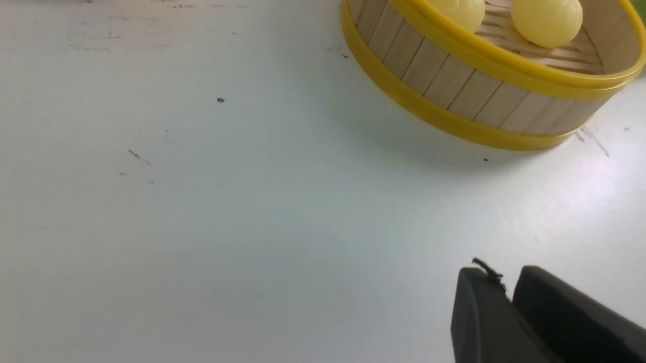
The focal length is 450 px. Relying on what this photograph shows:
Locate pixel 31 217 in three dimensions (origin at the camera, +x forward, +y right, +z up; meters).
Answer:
(0.202, -0.130, -0.013)

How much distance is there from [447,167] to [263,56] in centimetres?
14.4

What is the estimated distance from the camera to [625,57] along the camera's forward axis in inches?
13.50

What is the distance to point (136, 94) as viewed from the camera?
0.258 metres

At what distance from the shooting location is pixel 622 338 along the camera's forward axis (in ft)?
0.288

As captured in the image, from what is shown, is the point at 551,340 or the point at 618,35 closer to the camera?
the point at 551,340

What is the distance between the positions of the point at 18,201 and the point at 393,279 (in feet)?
0.593

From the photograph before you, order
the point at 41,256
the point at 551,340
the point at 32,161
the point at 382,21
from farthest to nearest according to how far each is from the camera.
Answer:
1. the point at 382,21
2. the point at 32,161
3. the point at 41,256
4. the point at 551,340

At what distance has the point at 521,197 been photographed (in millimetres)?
303

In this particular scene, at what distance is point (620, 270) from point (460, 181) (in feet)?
0.379

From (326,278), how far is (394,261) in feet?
0.135

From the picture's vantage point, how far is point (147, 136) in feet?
0.799

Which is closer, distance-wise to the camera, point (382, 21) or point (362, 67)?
point (382, 21)

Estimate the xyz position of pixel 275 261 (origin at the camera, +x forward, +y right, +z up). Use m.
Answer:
(0.224, -0.025, -0.037)

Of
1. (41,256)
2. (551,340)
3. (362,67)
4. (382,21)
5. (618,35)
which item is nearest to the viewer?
(551,340)

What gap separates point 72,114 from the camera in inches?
9.36

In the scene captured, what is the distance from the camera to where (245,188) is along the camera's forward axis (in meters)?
0.243

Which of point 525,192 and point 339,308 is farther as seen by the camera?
point 525,192

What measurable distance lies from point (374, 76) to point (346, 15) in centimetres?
5.6

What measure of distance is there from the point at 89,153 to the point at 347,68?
0.181 meters

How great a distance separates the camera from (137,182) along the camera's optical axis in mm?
227

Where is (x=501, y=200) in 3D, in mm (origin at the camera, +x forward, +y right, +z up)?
(297, 114, -9)

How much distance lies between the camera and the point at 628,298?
279 millimetres
